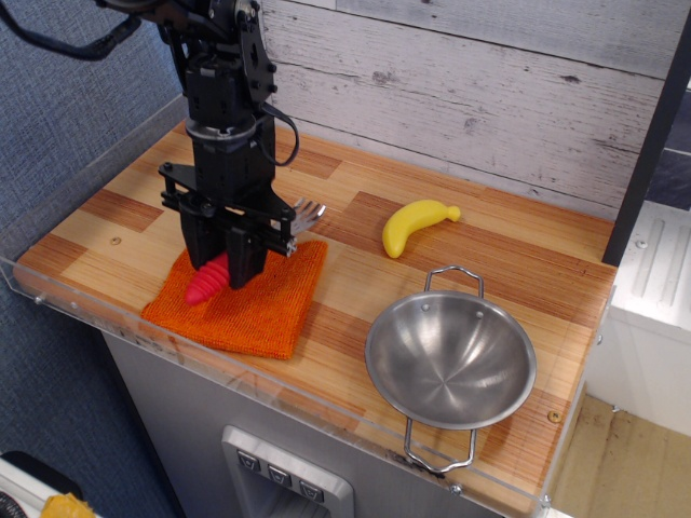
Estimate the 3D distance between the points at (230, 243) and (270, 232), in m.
0.026
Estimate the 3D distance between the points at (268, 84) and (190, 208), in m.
0.094
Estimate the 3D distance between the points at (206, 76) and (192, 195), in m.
0.091
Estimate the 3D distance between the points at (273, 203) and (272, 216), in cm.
1.4
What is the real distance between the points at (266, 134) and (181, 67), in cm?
6.4
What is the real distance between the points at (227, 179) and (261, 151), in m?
0.032
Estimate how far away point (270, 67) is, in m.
0.376
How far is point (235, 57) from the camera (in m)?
0.369
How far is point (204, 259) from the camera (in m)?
0.442
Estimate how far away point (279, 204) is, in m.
0.396
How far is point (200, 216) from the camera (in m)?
0.420
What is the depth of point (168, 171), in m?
0.419
